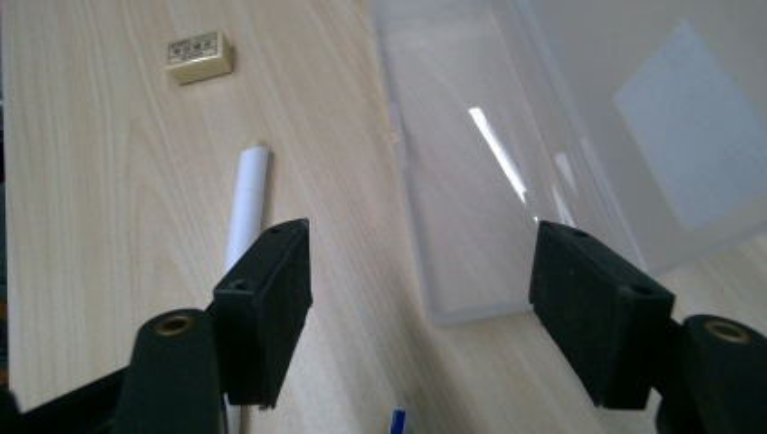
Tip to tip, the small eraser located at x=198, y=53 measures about 3 cm.
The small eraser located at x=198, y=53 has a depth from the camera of 21 cm.
